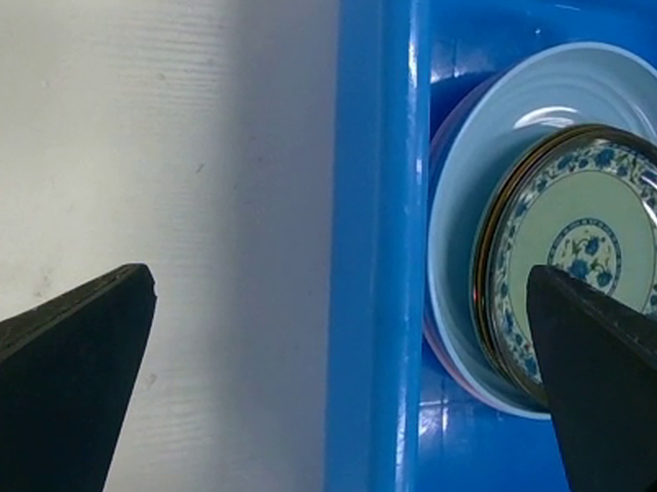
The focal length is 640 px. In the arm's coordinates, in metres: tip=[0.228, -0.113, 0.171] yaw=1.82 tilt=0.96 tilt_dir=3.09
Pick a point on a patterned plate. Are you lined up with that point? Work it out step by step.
Patterned plate: at (595, 206)
Spot straight below the gripper: (219, 247)
Offset right in the picture ≈ 0.195 m
Offset up in the picture ≈ 0.020 m
Picture right, in the arm's axes = (cos(yaw), sin(yaw)) = (cos(1.82), sin(1.82)) = (-0.247, 0.969)
Picture up, in the arm's axes = (-sin(yaw), cos(yaw)) = (-0.969, -0.247)
Move = offset right × picture right + offset up × picture up = 0.195 × (-0.247, 0.969) + 0.020 × (-0.969, -0.247) = (-0.068, 0.184) m
Target = tip + move = (0.228, -0.113) + (-0.068, 0.184) = (0.160, 0.071) m
Length of the move = √((-0.068)² + 0.184²) = 0.196 m
Lined up (within 0.02 m)? 0.196 ≥ 0.02, so no
